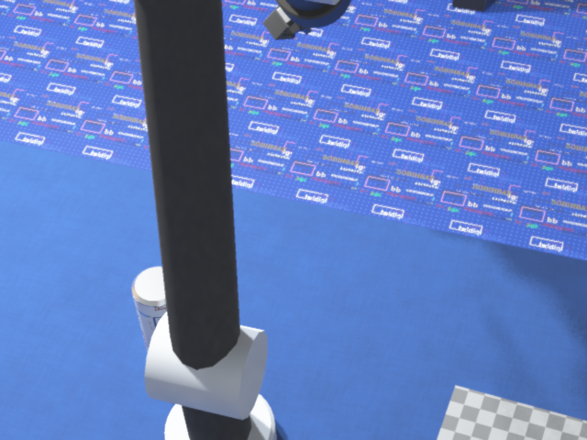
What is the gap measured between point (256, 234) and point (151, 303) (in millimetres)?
257

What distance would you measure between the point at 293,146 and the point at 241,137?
4.41 inches

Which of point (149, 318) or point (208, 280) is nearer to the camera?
point (208, 280)

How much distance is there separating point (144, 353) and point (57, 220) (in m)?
0.239

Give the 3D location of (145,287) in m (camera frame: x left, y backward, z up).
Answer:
(0.155, -1.358, -0.071)

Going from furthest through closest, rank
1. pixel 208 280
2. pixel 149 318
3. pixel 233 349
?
pixel 149 318 > pixel 233 349 > pixel 208 280

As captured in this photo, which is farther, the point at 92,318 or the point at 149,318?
the point at 92,318

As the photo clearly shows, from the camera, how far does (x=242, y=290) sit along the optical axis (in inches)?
59.73

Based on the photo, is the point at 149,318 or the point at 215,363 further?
the point at 149,318

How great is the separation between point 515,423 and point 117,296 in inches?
19.00

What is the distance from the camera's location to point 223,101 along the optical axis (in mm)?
1049

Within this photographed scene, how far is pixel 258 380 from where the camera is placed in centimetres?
128.2

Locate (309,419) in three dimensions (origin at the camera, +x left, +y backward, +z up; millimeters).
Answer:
(-17, -1398, -215)

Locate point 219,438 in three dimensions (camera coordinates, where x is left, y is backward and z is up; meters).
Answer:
(0.075, -1.312, -0.221)

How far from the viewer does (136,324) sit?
1.494 m

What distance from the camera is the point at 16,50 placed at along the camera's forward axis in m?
2.889

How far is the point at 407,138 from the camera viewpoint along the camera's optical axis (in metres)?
2.642

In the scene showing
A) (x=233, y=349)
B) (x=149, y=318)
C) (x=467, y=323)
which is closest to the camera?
(x=233, y=349)

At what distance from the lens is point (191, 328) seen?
1.191 meters

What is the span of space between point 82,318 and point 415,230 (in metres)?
0.408

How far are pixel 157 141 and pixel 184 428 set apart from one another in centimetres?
41.1

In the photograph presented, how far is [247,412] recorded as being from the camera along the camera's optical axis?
126.3cm

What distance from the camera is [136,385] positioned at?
1.439 m
